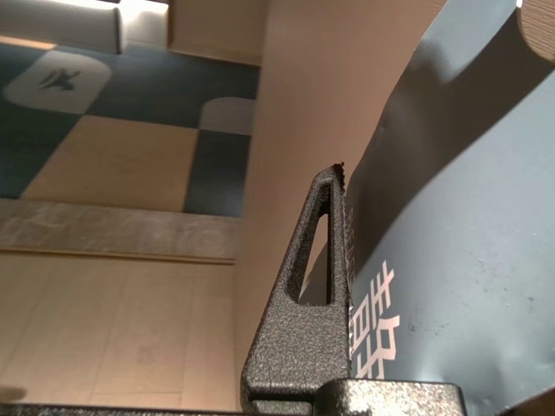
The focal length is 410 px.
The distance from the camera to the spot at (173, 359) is 1.09 m.
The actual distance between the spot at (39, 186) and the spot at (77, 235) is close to 0.32 m.
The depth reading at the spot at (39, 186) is 1.58 m.
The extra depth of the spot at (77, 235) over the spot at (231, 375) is 0.35 m.
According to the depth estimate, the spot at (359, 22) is 0.33 m from the camera.
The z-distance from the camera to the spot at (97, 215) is 1.49 m.
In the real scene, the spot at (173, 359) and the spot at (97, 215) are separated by 0.64 m, point to point.
